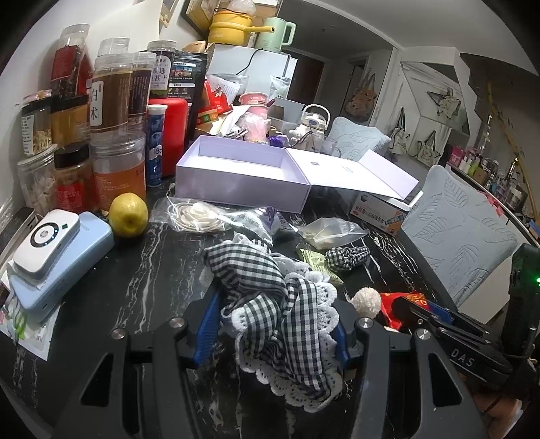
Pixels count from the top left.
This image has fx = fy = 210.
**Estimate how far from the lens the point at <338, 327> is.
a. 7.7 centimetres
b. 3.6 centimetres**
a

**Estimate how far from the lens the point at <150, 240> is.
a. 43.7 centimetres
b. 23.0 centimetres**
b

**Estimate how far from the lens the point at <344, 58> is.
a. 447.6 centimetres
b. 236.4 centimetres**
b

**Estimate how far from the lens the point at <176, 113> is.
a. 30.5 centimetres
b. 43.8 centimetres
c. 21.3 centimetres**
a

